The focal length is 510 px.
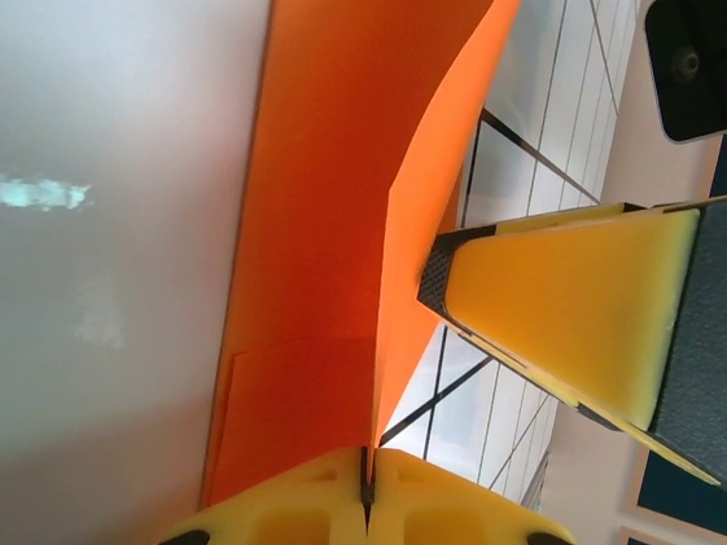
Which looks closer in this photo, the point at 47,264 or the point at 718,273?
the point at 47,264

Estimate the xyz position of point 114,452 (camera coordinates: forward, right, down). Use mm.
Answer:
(66, -33, 24)

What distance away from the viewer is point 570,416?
25.75 inches

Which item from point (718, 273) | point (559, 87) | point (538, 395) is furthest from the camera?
point (538, 395)

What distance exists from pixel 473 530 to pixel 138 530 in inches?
1.88

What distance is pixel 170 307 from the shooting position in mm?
71

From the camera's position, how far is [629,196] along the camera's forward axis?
0.604 metres

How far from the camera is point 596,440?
0.641 m

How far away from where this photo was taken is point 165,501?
0.076 meters

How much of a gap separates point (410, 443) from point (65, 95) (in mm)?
146

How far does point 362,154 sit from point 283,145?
0.053 ft

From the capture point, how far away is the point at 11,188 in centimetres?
5.0

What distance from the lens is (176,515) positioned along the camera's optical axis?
0.079 m

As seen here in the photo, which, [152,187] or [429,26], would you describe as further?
[429,26]

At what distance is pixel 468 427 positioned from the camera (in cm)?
23.5

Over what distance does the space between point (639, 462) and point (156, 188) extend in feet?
2.323

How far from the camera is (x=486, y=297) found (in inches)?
3.70

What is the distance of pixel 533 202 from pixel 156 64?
238mm

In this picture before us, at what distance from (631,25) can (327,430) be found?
1.972 feet

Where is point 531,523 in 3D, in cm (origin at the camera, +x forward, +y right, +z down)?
(6.4, 2.2, 3.2)

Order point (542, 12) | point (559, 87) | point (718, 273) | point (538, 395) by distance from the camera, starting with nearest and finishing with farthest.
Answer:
point (718, 273), point (542, 12), point (559, 87), point (538, 395)

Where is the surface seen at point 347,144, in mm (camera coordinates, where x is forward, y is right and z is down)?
(94, -3, -23)

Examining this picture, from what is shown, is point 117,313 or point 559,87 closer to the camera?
point 117,313
